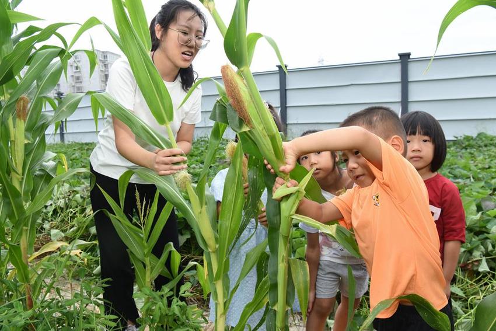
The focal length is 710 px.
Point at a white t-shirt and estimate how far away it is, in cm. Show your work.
Location: (140, 109)
Edge pixels: (93, 169), (178, 76)
Span in pixels = sqrt((178 - 93)**2 + (169 - 76)**2) = 126 px
Actual span ~ 51.4 cm
Distance from the camera = focal length * actual span / span in pixels = 710 * 51.4 / 126 = 289.6 cm
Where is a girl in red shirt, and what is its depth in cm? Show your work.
Location: (436, 187)
Edge pixels: (417, 111), (449, 302)
Span in pixels = sqrt((449 - 417)**2 + (302 - 111)**2) = 194 px
Actual span ~ 73.9 cm
Distance from the camera = focal length * actual span / span in pixels = 710 * 73.9 / 194 = 270.5 cm
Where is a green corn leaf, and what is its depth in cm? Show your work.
Location: (230, 208)
Edge pixels: (219, 278), (240, 143)
Span in pixels = sqrt((240 - 219)**2 + (278 - 143)**2) = 137 px
Actual span ~ 46.0 cm
Distance from the camera = focal length * actual span / span in pixels = 710 * 46.0 / 137 = 238.4 cm
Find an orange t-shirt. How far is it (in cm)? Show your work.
Location: (395, 233)
Edge pixels: (379, 138), (411, 292)
Span in pixels = sqrt((411 - 379)**2 + (292 - 138)**2) = 157 px
Actual span ~ 48.9 cm
Distance from the camera = focal length * actual span / span in pixels = 710 * 48.9 / 157 = 221.1 cm
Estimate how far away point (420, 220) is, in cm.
219.5
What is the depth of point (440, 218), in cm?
264.9
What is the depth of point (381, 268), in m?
2.208
